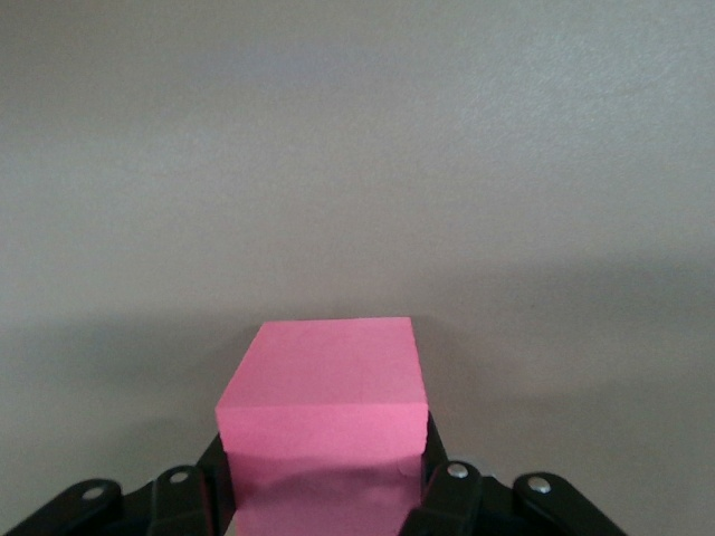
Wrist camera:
Prompt: I need the actual distance from the surface at x=164, y=20 to the surface at x=685, y=182, not the on-screen one. Reply in plain English.
Response: About 22.0 centimeters apart.

Prompt: I need the actual distance from the surface at x=472, y=396 to the surface at x=30, y=293, not the on-screen one. Reply in plain English.
Response: About 20.4 centimeters apart.

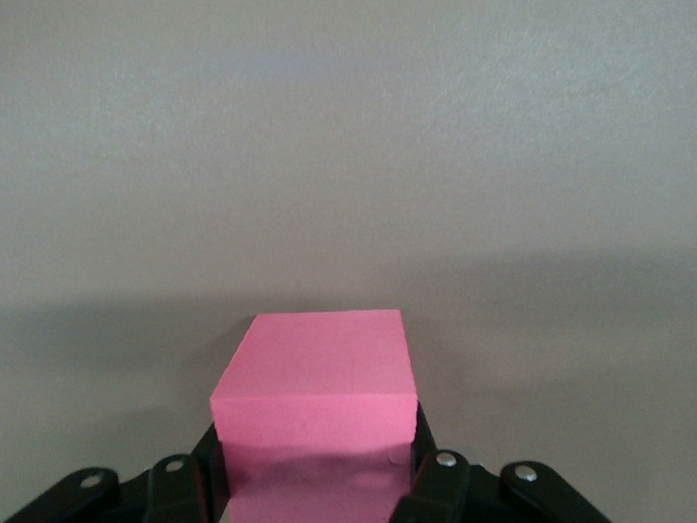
Prompt: I need the actual distance from the surface at x=591, y=336 to the surface at x=69, y=405, not the on-screen one. Reply in plain English.
Response: About 23.6 centimeters apart.

Prompt: I need the actual distance from the surface at x=546, y=462 to the surface at x=425, y=296, not the on-screen one. Reply in plain English.
Response: About 9.5 centimeters apart.

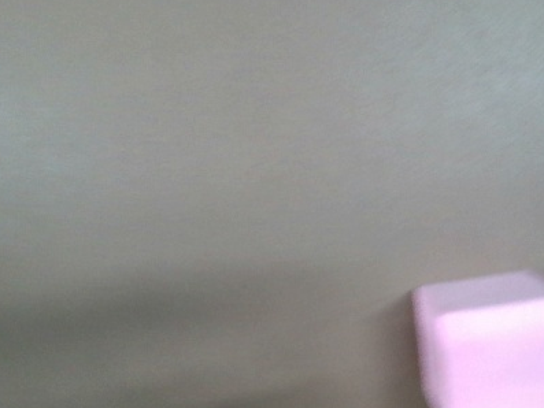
Prompt: I need the actual distance from the surface at x=395, y=52 to the surface at x=17, y=281, not the on-screen one. Reply in plain English.
Response: About 23.4 centimeters apart.

Prompt: I need the actual distance from the surface at x=310, y=70 to the surface at x=296, y=181, not the on-screen one. Reply in plain English.
Response: About 5.7 centimeters apart.

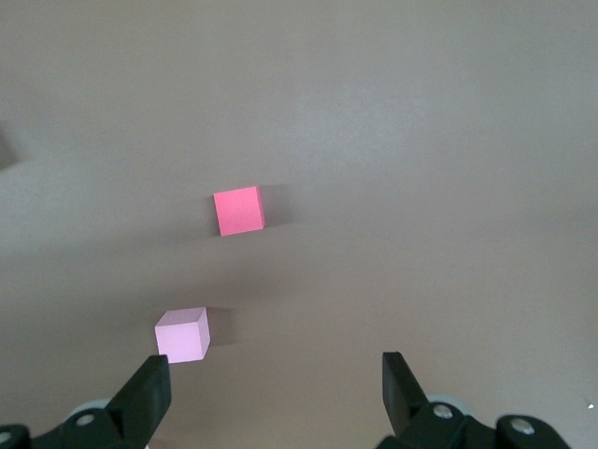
Prompt: I need the actual distance from the surface at x=507, y=230 to the surface at x=420, y=100, not the on-screen one. Reply in plain English.
Response: About 25.0 centimeters apart.

Prompt: I need the actual distance from the surface at x=350, y=412 to the surface at x=35, y=364, not the on-screen one. Reply in plain English.
Response: About 52.4 centimeters apart.

